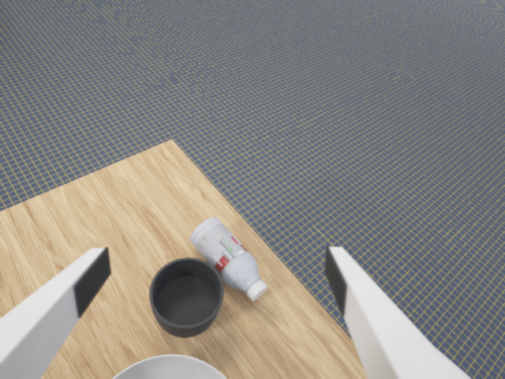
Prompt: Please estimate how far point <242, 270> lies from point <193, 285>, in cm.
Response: About 8.3 cm.

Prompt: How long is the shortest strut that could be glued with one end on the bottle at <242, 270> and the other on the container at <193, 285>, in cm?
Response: About 1.0 cm.

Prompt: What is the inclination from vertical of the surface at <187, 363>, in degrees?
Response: About 10°.

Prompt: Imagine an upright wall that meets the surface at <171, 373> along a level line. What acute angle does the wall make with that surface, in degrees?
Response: About 28°.

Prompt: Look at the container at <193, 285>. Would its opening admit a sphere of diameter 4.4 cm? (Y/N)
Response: Y.

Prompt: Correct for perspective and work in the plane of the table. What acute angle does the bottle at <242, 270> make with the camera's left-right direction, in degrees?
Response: About 48°.

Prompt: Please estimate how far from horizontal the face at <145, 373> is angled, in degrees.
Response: About 68°.

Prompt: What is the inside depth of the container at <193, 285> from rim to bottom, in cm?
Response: About 4.8 cm.

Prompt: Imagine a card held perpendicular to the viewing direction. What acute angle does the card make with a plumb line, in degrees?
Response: About 51°.

